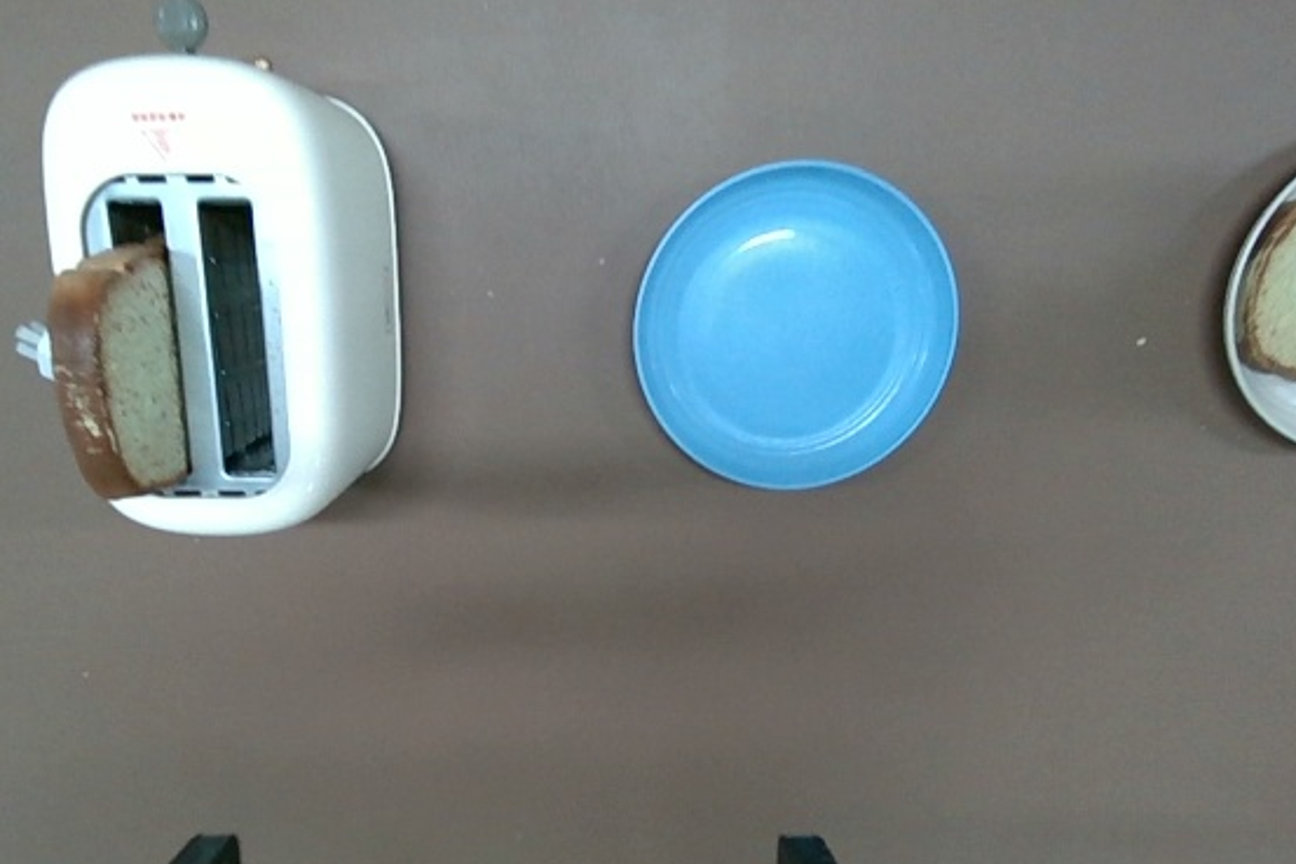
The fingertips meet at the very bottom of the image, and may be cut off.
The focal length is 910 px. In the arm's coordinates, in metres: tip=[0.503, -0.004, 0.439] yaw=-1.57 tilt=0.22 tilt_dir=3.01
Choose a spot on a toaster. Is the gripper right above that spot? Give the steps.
Toaster: pixel (251, 172)
Going straight down, the gripper lands at: (573, 396)
Error right in the image ≈ -0.137 m
Error up in the image ≈ 0.132 m
Image right, in the arm's axes = (cos(yaw), sin(yaw)) = (cos(-1.57), sin(-1.57)) = (0.001, -1.000)
Image up, in the arm's axes = (-sin(yaw), cos(yaw)) = (1.000, 0.001)
Move = error right · image right + error up · image up = -0.137 · (0.001, -1.000) + 0.132 · (1.000, 0.001) = (0.132, 0.137) m
New position = tip + move = (0.503, -0.004) + (0.132, 0.137) = (0.635, 0.133) m
Distance to move = √(0.132² + 0.137²) = 0.190 m
Lined up (within 0.02 m)? 0.190 ≥ 0.02, so no
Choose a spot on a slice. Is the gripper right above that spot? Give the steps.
Slice: pixel (118, 373)
Going straight down, the gripper lands at: (573, 396)
Error right in the image ≈ -0.182 m
Error up in the image ≈ 0.052 m
Image right, in the arm's axes = (cos(yaw), sin(yaw)) = (cos(-1.57), sin(-1.57)) = (0.001, -1.000)
Image up, in the arm's axes = (-sin(yaw), cos(yaw)) = (1.000, 0.001)
Move = error right · image right + error up · image up = -0.182 · (0.001, -1.000) + 0.052 · (1.000, 0.001) = (0.052, 0.182) m
New position = tip + move = (0.503, -0.004) + (0.052, 0.182) = (0.555, 0.178) m
Distance to move = √(0.052² + 0.182²) = 0.189 m
Lined up (within 0.02 m)? 0.189 ≥ 0.02, so no
